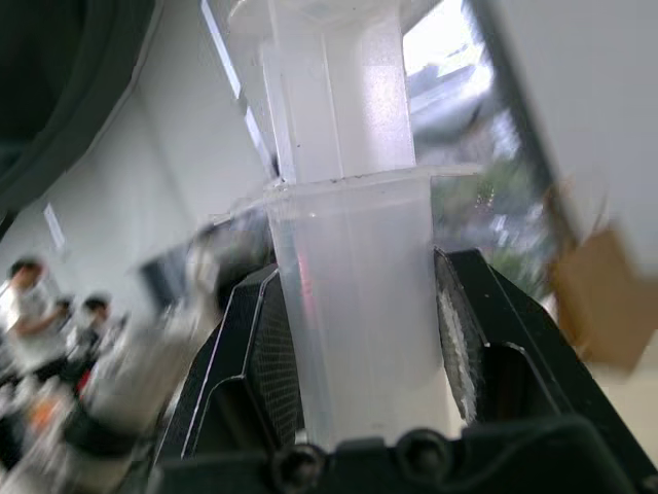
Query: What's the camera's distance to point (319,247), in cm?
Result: 8.2 centimetres
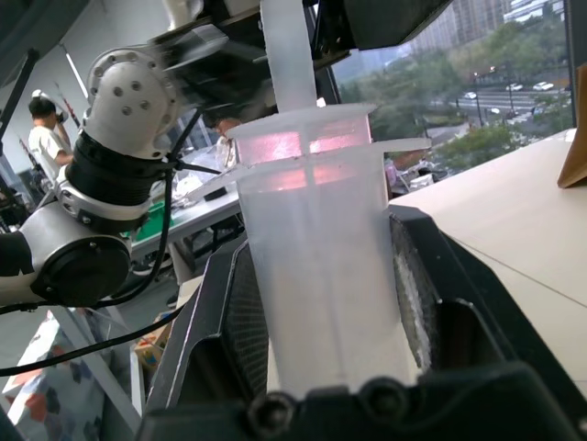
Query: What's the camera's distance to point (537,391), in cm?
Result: 5.3 centimetres
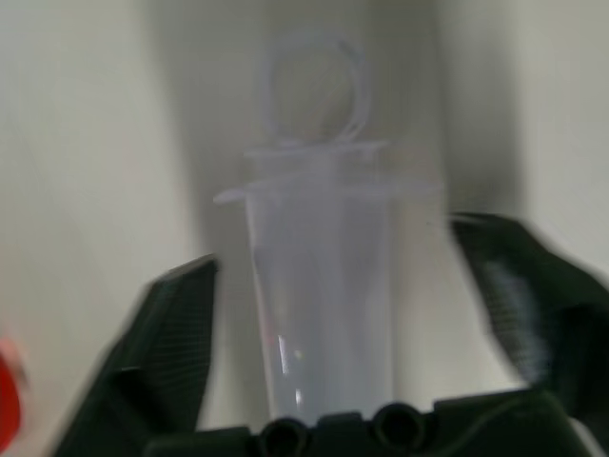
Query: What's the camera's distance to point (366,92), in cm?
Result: 10.0 centimetres
